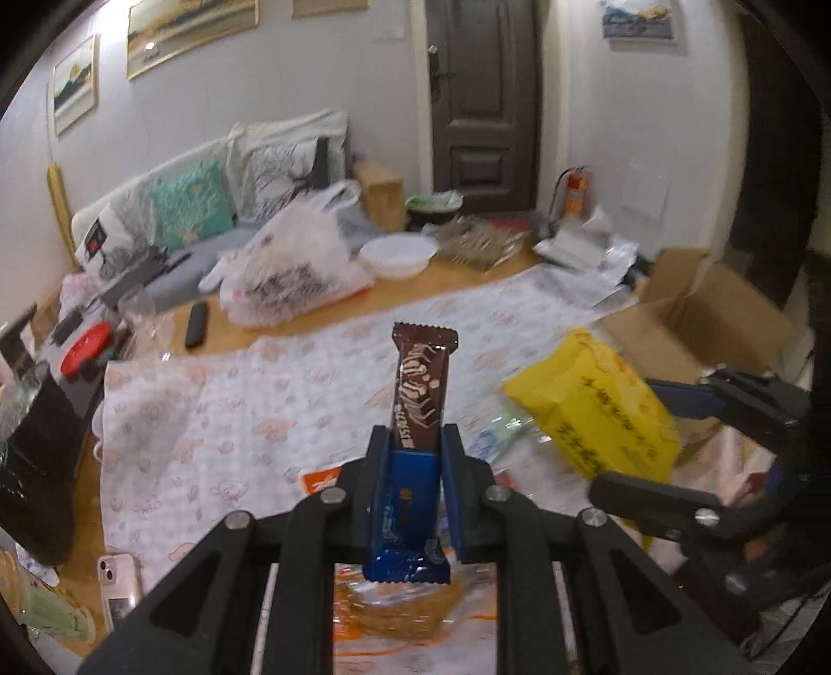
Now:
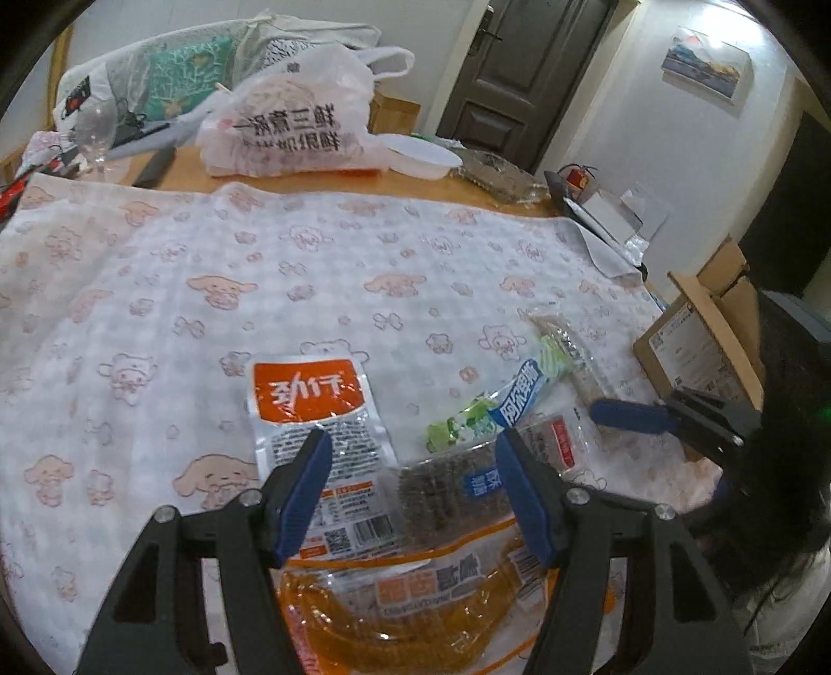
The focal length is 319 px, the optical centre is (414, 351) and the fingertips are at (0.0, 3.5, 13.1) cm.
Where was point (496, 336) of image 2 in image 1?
[463, 417]
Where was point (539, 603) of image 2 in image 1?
[482, 599]
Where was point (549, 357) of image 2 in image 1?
[505, 422]
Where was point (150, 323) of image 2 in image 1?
[235, 458]
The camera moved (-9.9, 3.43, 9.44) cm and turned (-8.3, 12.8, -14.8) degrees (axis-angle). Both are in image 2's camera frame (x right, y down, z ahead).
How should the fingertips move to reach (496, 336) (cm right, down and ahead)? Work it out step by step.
Match in image 1: (463, 417)
Lens distortion: small
Without the rotation = (463, 417) rotated by (8.3, -12.8, 14.8) degrees = (380, 371)
Shift in x = 380 - 496 = -116 px
Pixels from centre = 380 - 414 = -34 px
Depth = (focal length · move right - pixels from centre · move ahead) / shift = (319 · (-9.9) - (-34) · 9.44) / (-116) = (-3158.1 - (-320.96)) / (-116) = -2837.14 / (-116) = 24.5 cm
Right of the camera = (x - centre x) · depth / focal length = (496 - 414) · 24.5 / 319 = 6.3 cm
Down from the camera = (y - centre y) · depth / focal length = (336 - 351) · 24.5 / 319 = -1.2 cm
From the fingertips = (right, down, depth) - fingertips = (6.3, -1.2, 24.5) - (0.0, 3.5, 13.1) = (6.3, -4.7, 11.4) cm
Would closing now pinch that exact spot? no
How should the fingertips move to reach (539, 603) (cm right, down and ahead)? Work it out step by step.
Match in image 1: (482, 599)
Lens distortion: too large to triangulate
Depth by eye ≈ 11.4 cm
Right of the camera ≈ 6.3 cm
Down from the camera ≈ 12.7 cm
From the fingertips = (right, down, depth) - fingertips = (6.3, 12.7, 11.4) - (0.0, 3.5, 13.1) = (6.3, 9.2, -1.7) cm
Would closing now pinch that exact spot? no
